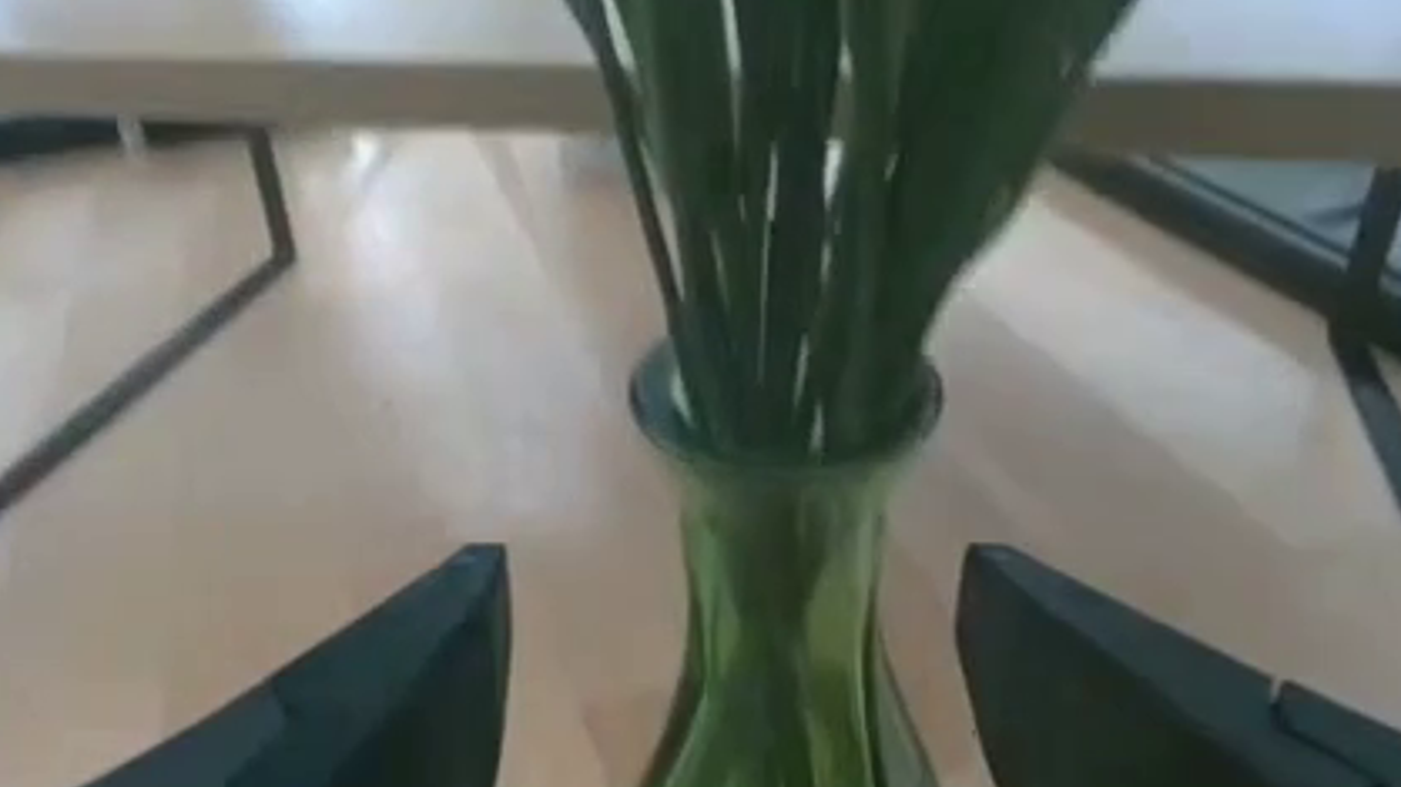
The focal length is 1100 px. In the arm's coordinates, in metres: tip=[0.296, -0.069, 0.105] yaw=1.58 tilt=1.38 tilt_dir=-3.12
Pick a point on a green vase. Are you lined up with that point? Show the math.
Green vase: at (772, 775)
Spot straight below the gripper: below the picture
Gap right in the picture ≈ 0.003 m
Gap up in the picture ≈ 0.024 m
Picture right, in the arm's axes = (cos(yaw), sin(yaw)) = (cos(1.58), sin(1.58)) = (-0.009, 1.000)
Picture up, in the arm's axes = (-sin(yaw), cos(yaw)) = (-1.000, -0.009)
Move = gap right × picture right + gap up × picture up = 0.003 × (-0.009, 1.000) + 0.024 × (-1.000, -0.009) = (-0.024, 0.003) m
Goal = tip + move = (0.296, -0.069) + (-0.024, 0.003) = (0.272, -0.066) m
Length of the move = √((-0.024)² + 0.003²) = 0.024 m
Lined up (within 0.02 m)? 0.024 ≥ 0.02, so no
